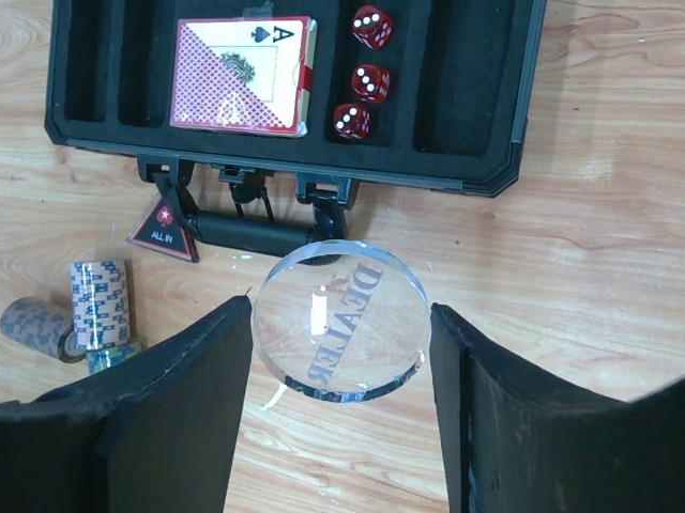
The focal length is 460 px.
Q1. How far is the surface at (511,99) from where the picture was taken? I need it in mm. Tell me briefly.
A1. The depth is 228 mm.

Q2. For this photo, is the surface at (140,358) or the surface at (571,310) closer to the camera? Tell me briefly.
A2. The surface at (140,358) is closest.

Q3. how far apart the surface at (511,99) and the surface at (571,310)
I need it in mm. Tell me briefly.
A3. roughly 130 mm

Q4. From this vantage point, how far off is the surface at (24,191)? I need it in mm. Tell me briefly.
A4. About 429 mm.

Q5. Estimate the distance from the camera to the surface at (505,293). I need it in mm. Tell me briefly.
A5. The surface at (505,293) sits about 283 mm away.

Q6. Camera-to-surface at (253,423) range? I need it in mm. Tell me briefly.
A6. About 354 mm from the camera.

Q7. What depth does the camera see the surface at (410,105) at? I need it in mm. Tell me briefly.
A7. 244 mm.

